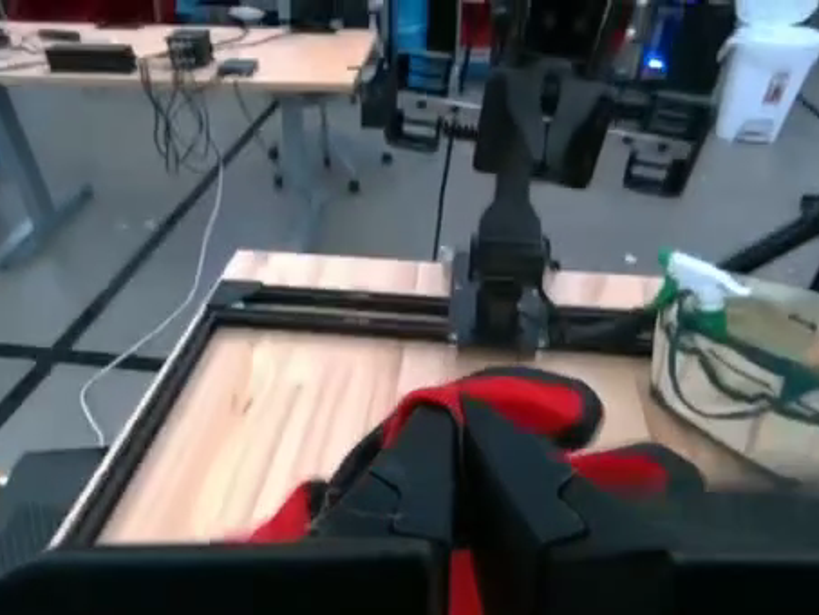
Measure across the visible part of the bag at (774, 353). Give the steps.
Physical span ≈ 17.9 cm
Edges: (720, 442), (813, 293)
Span in pixels = sqrt((813 - 720)^2 + (442 - 293)^2) = 176 px
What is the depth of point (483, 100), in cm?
32.6
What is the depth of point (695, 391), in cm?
59.3
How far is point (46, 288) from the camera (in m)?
2.303
